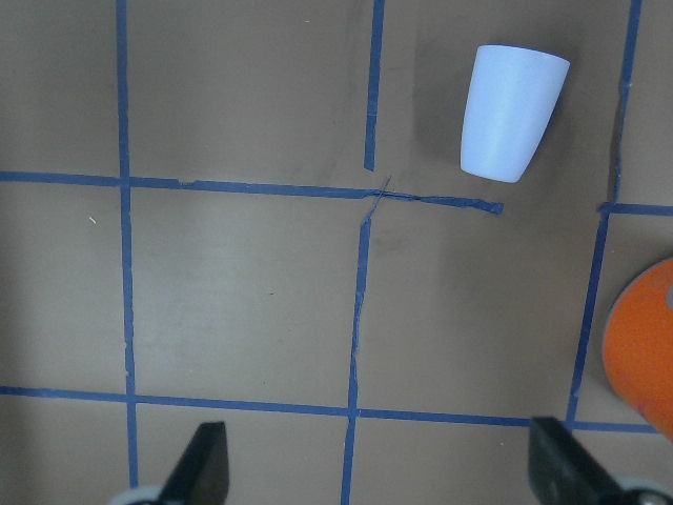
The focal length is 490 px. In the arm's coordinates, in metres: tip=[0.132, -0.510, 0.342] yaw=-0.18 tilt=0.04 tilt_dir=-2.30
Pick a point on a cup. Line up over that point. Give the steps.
Cup: at (517, 81)
Going straight down, the gripper lands at: (359, 265)
Gap right in the picture ≈ 0.131 m
Gap up in the picture ≈ 0.162 m
Picture right, in the arm's axes = (cos(yaw), sin(yaw)) = (cos(-0.18), sin(-0.18)) = (0.984, -0.179)
Picture up, in the arm's axes = (-sin(yaw), cos(yaw)) = (0.179, 0.984)
Move = gap right * picture right + gap up * picture up = 0.131 * (0.984, -0.179) + 0.162 * (0.179, 0.984) = (0.158, 0.136) m
Target = tip + move = (0.132, -0.510) + (0.158, 0.136) = (0.290, -0.374) m
Length of the move = sqrt(0.158^2 + 0.136^2) = 0.208 m
Already lined up (within 0.02 m)? 0.208 >= 0.02, so no
